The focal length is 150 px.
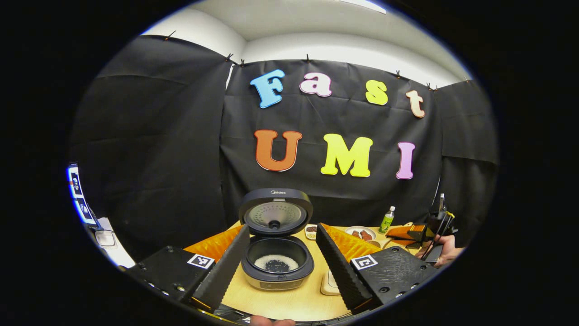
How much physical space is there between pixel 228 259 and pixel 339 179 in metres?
0.868

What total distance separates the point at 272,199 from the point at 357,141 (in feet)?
2.383

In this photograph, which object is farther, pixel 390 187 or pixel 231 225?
pixel 231 225

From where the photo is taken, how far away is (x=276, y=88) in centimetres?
87.1

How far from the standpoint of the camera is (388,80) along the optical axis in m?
0.712

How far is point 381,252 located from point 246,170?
945 millimetres

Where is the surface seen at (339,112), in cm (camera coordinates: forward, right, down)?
(82.8, 32.1, -38.0)

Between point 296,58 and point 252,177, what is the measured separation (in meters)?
1.074

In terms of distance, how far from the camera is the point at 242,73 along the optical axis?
889 millimetres

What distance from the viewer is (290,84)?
0.858 meters

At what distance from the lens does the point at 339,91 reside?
32.03 inches

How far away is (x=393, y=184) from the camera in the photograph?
2.566 ft

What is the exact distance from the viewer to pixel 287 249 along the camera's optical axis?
0.448 metres

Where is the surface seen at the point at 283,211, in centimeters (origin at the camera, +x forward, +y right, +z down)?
(40.2, -1.5, 15.4)

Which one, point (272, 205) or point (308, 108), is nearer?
point (272, 205)

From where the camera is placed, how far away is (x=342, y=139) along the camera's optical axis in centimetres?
84.6

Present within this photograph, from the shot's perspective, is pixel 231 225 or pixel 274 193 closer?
pixel 274 193
